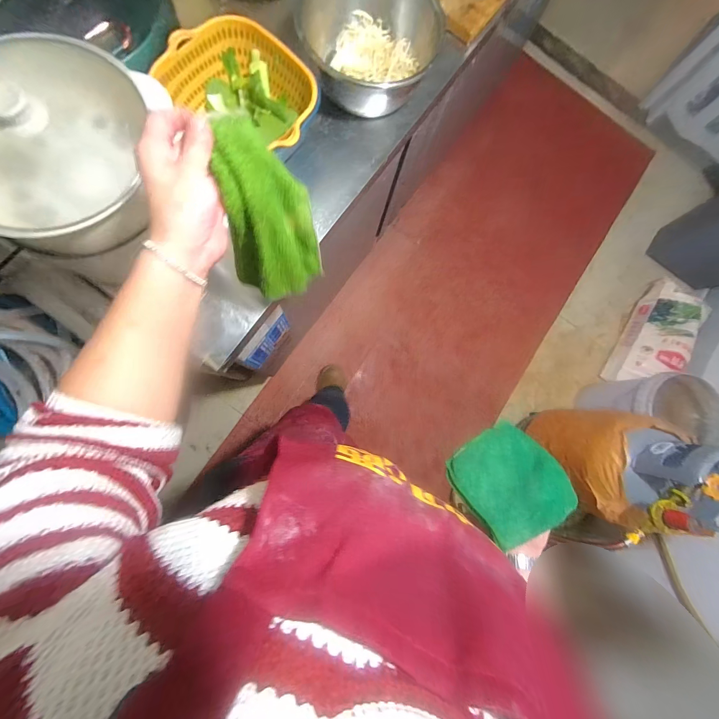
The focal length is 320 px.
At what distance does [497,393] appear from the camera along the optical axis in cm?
139.5

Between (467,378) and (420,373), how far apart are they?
21.3 centimetres

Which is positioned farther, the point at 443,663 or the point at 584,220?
the point at 584,220

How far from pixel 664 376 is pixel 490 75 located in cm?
162.2

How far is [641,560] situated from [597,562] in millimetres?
342

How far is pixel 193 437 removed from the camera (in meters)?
1.25

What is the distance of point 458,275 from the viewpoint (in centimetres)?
149.8

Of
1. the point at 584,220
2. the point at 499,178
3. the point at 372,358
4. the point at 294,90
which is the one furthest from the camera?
the point at 499,178

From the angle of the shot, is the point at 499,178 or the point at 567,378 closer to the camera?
the point at 567,378

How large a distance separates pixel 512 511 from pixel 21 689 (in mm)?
449

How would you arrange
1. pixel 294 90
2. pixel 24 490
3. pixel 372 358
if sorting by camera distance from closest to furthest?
pixel 24 490 → pixel 294 90 → pixel 372 358

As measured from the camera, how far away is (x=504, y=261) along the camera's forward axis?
1502mm

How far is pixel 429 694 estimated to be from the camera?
0.15 m

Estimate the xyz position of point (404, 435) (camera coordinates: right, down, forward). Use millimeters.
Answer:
(194, 328, 1367)

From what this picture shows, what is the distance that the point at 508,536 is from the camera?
0.39 meters

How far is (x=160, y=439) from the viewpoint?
28.9 centimetres

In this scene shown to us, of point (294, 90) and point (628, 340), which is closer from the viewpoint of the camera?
point (294, 90)

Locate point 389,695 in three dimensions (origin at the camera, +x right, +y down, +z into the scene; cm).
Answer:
(1.4, 15.2, 14.3)

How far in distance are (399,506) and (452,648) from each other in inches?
3.11

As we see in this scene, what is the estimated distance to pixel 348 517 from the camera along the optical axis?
20.3cm

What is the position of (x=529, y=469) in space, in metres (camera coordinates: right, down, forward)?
(0.239, 0.154, 0.443)

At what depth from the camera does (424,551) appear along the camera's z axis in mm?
211

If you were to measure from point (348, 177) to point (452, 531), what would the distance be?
677 mm
